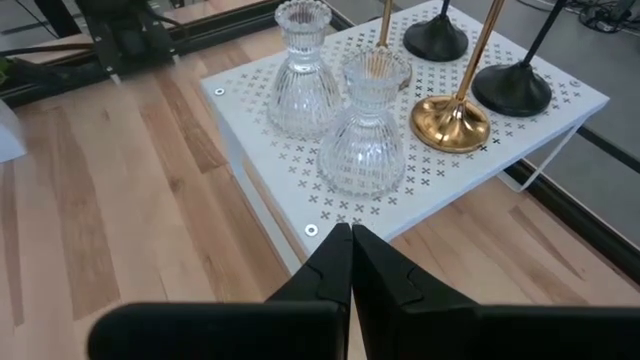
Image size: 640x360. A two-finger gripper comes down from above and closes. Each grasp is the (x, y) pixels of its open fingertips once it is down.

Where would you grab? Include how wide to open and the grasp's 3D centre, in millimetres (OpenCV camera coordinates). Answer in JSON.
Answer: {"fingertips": [[322, 107], [416, 119]], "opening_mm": 60, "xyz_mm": [30, -43, 206]}

